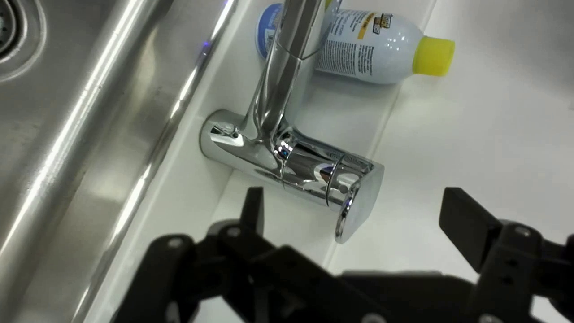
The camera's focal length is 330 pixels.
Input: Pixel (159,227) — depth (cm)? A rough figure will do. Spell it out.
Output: thirty-four centimetres
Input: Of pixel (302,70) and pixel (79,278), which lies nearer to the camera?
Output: pixel (302,70)
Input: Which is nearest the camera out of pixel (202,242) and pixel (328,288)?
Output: pixel (328,288)
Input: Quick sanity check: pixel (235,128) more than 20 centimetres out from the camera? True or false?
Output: true
